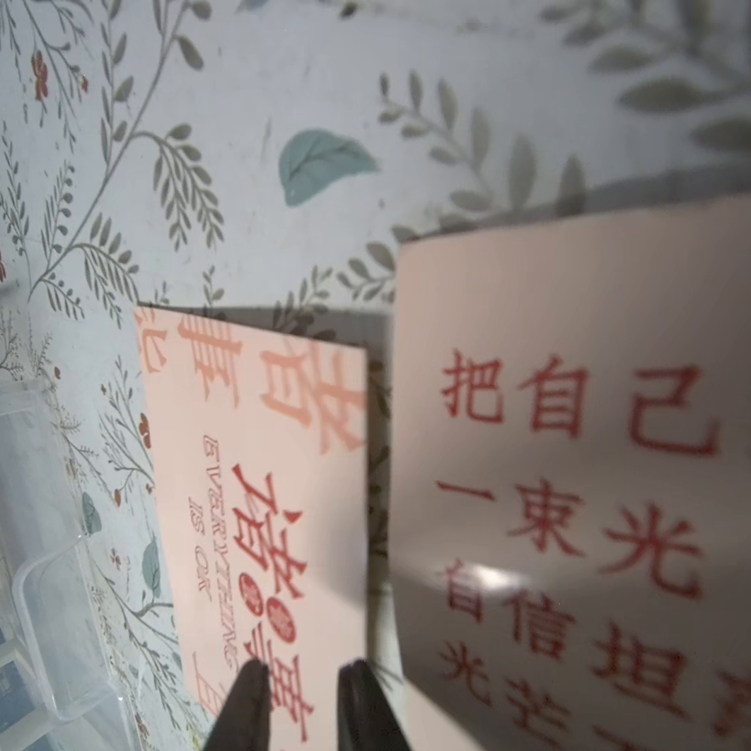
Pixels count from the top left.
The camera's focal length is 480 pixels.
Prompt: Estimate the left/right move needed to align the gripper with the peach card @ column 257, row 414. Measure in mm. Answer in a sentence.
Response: The TCP must translate sideways to align with the peach card @ column 257, row 414, by 14 mm to the left.

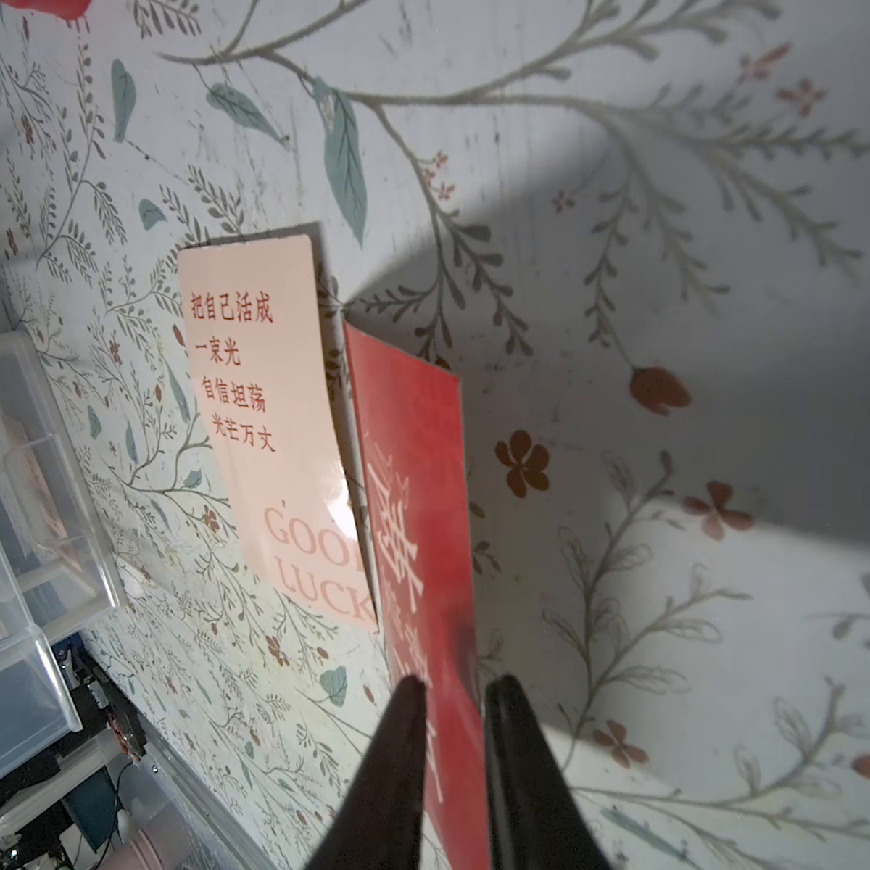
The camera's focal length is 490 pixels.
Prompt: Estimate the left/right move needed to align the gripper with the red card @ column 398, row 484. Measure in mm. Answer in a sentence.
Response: The TCP must translate sideways to align with the red card @ column 398, row 484, by 17 mm to the left.

